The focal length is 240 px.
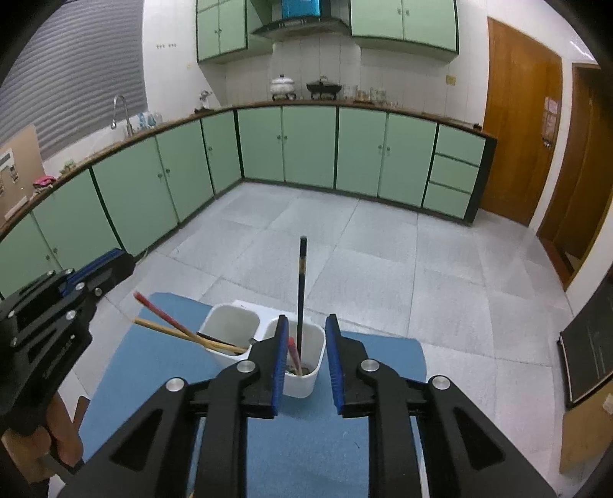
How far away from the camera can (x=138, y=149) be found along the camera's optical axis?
1048mm

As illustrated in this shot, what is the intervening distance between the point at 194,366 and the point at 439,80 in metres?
2.416

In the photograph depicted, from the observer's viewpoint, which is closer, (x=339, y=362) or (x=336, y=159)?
(x=339, y=362)

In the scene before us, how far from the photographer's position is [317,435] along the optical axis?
267mm

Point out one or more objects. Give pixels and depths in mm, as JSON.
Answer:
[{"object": "white plastic two-compartment holder", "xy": [303, 377], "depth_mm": 231}]

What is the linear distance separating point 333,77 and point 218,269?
1.962 metres

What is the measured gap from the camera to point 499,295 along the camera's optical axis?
105.4cm

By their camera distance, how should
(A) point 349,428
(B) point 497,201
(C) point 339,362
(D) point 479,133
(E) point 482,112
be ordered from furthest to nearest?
(B) point 497,201 > (E) point 482,112 > (D) point 479,133 > (A) point 349,428 > (C) point 339,362

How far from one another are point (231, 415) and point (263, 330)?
219mm

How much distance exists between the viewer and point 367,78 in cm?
159.2

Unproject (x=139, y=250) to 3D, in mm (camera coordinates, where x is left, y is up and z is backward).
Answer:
(1126, 71, -1297)

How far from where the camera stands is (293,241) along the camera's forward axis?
1.448 meters

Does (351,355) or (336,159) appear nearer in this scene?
(351,355)

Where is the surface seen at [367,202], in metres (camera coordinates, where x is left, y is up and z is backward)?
(-0.495, 0.481, -1.842)

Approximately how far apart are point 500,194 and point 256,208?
2.356 meters

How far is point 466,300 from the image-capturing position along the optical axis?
105.5cm

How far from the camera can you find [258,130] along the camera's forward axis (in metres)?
1.793

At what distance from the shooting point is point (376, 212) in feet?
5.659
